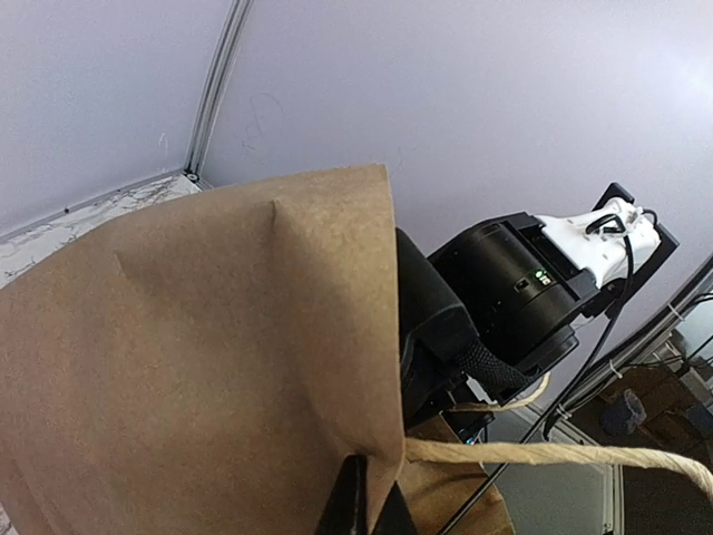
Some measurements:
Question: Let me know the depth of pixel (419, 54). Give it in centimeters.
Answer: 54.9

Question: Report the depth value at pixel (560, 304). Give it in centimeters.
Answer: 16.3

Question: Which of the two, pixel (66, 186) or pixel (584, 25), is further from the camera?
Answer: pixel (66, 186)

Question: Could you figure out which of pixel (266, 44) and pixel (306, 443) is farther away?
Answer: pixel (266, 44)

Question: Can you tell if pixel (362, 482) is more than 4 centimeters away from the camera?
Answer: Yes.

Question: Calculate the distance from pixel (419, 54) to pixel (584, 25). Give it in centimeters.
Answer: 27.7

